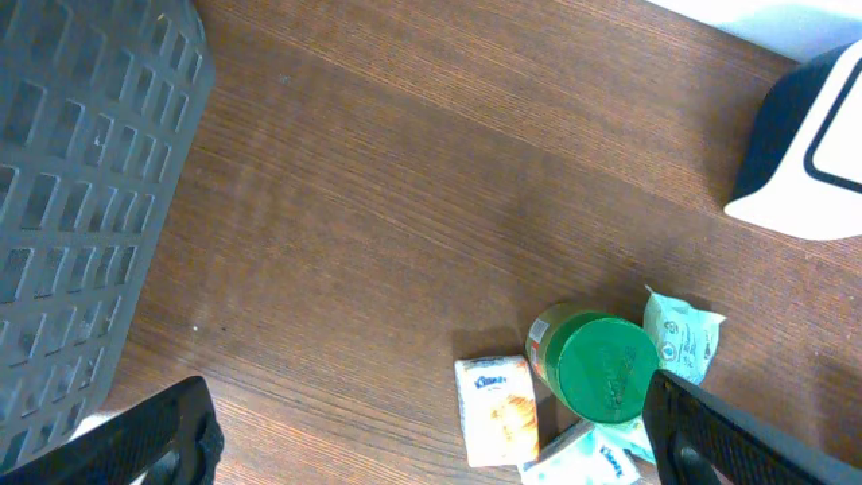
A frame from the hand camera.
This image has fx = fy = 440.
The separation between the fingertips and the dark grey basket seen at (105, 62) measures 24.6 centimeters.
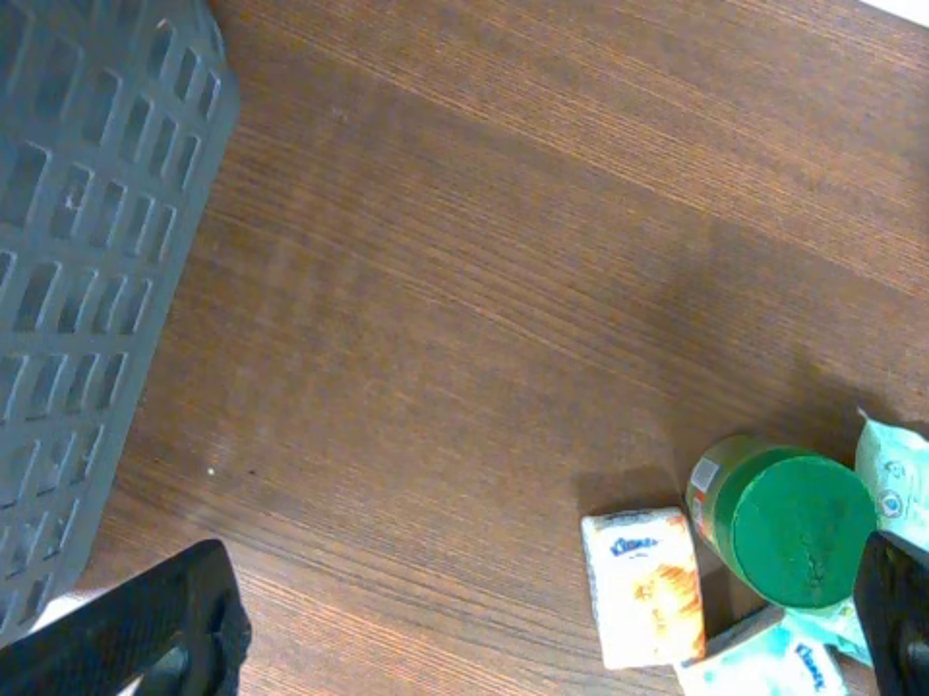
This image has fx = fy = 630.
The separation between the fingertips and the dark grey basket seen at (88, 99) measures 24.8 centimeters.
